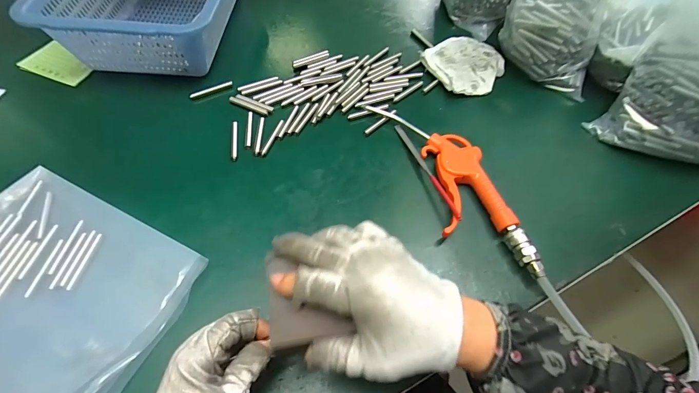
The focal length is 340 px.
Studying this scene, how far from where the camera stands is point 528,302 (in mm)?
328

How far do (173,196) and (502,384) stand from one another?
1.159 ft

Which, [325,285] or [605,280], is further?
[605,280]

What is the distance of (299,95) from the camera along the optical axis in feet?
1.519

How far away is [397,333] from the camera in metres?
0.212

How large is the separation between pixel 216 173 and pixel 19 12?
11.78 inches

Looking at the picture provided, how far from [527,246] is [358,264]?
0.666ft

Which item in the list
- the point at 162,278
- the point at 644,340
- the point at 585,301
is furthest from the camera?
the point at 585,301

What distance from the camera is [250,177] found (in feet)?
1.294

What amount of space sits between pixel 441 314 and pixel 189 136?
362 millimetres

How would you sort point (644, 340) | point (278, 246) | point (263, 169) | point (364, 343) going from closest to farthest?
point (364, 343) < point (278, 246) < point (263, 169) < point (644, 340)

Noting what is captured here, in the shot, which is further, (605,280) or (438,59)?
(605,280)

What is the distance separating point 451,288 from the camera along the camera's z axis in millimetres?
239

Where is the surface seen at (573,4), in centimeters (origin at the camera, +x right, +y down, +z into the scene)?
(29.5, -25.2, 44.3)

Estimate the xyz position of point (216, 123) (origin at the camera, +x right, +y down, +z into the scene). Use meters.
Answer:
(-0.170, -0.094, 0.431)

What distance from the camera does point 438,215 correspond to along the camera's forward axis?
378 millimetres

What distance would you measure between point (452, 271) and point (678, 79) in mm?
329

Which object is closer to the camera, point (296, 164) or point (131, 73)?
point (296, 164)

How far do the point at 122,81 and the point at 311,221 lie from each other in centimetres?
36.0

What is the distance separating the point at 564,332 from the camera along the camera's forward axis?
237 mm

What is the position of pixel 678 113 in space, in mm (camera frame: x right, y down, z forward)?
(371, -94, 380)

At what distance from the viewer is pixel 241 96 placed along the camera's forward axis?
459 millimetres

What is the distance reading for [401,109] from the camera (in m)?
0.455
